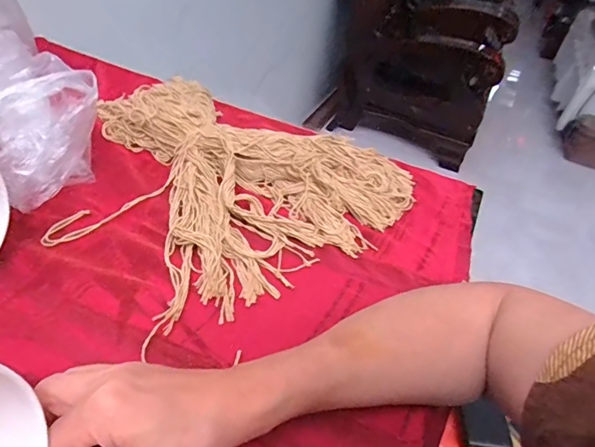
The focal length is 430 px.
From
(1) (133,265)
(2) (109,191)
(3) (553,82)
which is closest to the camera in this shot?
(1) (133,265)

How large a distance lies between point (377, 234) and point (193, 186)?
0.689 feet

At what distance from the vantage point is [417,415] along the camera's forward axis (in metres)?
0.316

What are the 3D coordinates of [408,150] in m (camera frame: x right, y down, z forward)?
(0.605, -0.396, 2.349)

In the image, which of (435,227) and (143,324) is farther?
(435,227)

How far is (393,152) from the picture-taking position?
2412 mm

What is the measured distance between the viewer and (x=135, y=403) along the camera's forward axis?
24.3cm

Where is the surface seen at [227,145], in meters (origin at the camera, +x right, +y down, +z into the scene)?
(-0.083, -0.092, 0.508)

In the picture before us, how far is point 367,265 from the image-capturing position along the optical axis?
1.444 ft

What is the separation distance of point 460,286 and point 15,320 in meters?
0.365

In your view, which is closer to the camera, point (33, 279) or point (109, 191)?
point (33, 279)

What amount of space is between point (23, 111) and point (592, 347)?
0.530 m

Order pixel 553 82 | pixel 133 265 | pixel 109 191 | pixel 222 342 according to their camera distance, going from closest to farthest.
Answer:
pixel 222 342 < pixel 133 265 < pixel 109 191 < pixel 553 82

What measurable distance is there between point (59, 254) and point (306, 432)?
27.8 centimetres

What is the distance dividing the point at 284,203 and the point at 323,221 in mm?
59

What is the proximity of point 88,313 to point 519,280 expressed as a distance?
1.860 m

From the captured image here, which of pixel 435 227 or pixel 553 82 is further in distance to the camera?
pixel 553 82

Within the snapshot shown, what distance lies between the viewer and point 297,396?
10.63 inches

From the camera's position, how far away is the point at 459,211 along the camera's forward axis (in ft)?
1.703

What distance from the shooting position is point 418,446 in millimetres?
304

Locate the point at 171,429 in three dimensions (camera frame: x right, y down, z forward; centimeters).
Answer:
(-7.1, 11.6, 24.3)

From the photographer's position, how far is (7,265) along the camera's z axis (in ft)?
1.290

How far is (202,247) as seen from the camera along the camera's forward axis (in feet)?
1.362
